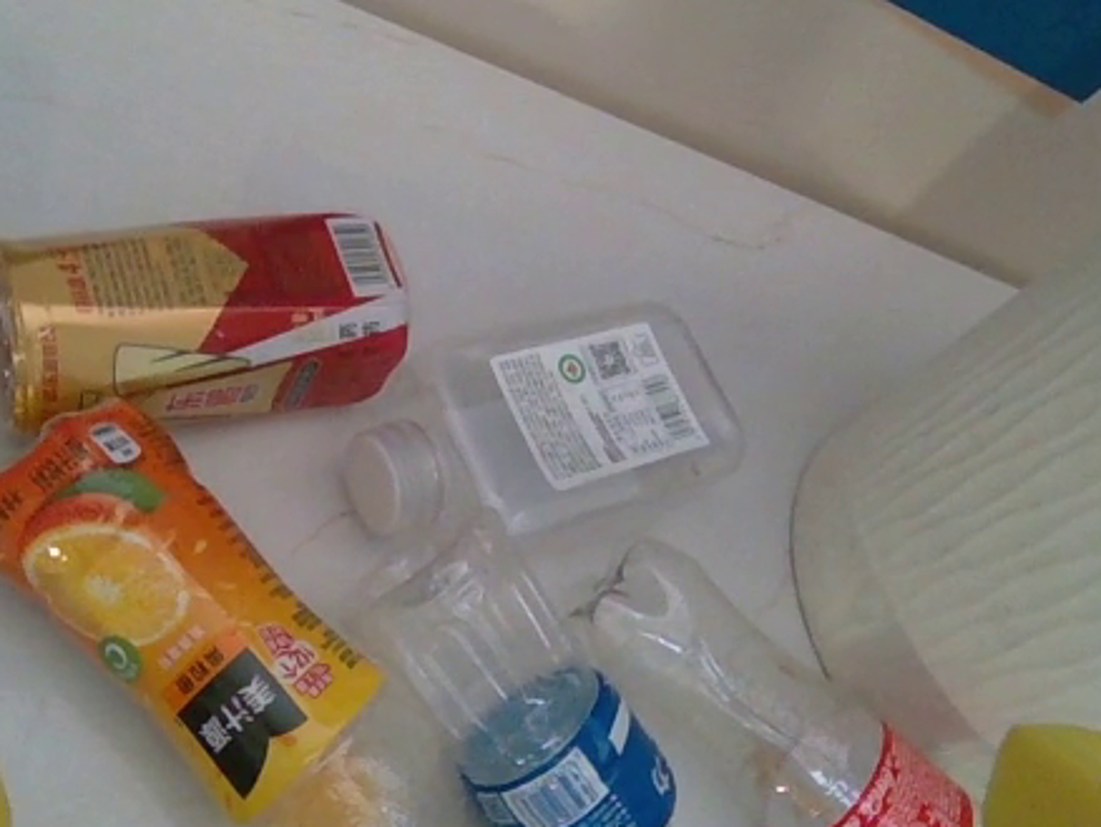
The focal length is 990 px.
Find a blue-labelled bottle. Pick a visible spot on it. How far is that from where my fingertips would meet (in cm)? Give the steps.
Where the fingertips would meet: pixel (495, 778), depth ≈ 9.4 cm
Blue-labelled bottle: pixel (564, 770), depth ≈ 30.5 cm
Forward = object depth - fingertip depth = 30.5 - 9.4 = 21.1 cm
Right of the fingertips ≈ 2.5 cm
Down from the fingertips ≈ 7.6 cm
Distance = √(forward² + right² + down²) = √(21.1² + 2.5² + 7.6²) = 22.6 cm
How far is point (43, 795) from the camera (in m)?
0.30
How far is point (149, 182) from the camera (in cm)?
41.8
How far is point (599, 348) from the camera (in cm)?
41.2
